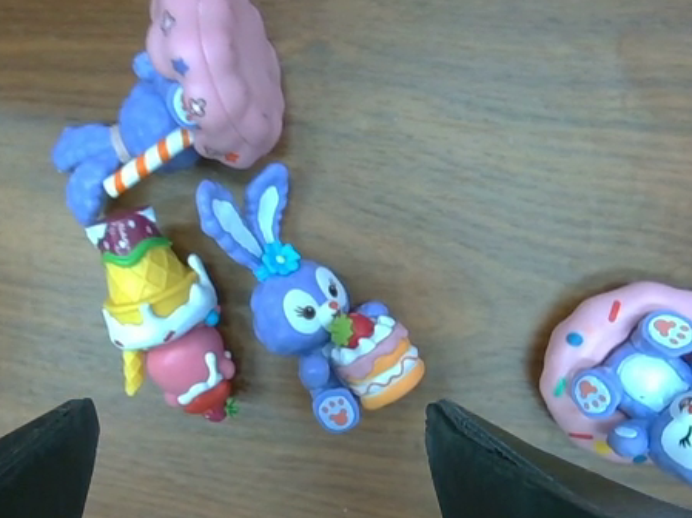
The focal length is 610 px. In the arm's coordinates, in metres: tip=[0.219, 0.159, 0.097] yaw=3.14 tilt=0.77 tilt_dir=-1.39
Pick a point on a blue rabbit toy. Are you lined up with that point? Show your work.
Blue rabbit toy: pixel (301, 299)
Spot straight below the gripper: (300, 359)
Error right in the picture ~ 0.004 m
Error up in the picture ~ 0.025 m
Picture right, in the arm's axes = (cos(yaw), sin(yaw)) = (cos(3.14), sin(3.14)) = (-1.000, 0.002)
Picture up, in the arm's axes = (-sin(yaw), cos(yaw)) = (-0.002, -1.000)
Move = error right * picture right + error up * picture up = 0.004 * (-1.000, 0.002) + 0.025 * (-0.002, -1.000) = (-0.004, -0.025) m
Goal = tip + move = (0.219, 0.159) + (-0.004, -0.025) = (0.215, 0.134) m
Distance to move = sqrt((-0.004)**2 + (-0.025)**2) = 0.025 m
Lined up (within 0.02 m)? 0.025 >= 0.02, so no
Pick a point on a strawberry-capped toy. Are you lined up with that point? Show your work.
Strawberry-capped toy: pixel (161, 310)
Spot straight below the gripper: (300, 359)
Error right in the picture ~ -0.042 m
Error up in the picture ~ 0.021 m
Picture right, in the arm's axes = (cos(yaw), sin(yaw)) = (cos(3.14), sin(3.14)) = (-1.000, 0.002)
Picture up, in the arm's axes = (-sin(yaw), cos(yaw)) = (-0.002, -1.000)
Move = error right * picture right + error up * picture up = -0.042 * (-1.000, 0.002) + 0.021 * (-0.002, -1.000) = (0.042, -0.021) m
Goal = tip + move = (0.219, 0.159) + (0.042, -0.021) = (0.261, 0.138) m
Distance to move = sqrt(0.042**2 + (-0.021)**2) = 0.047 m
Lined up (within 0.02 m)? 0.047 >= 0.02, so no
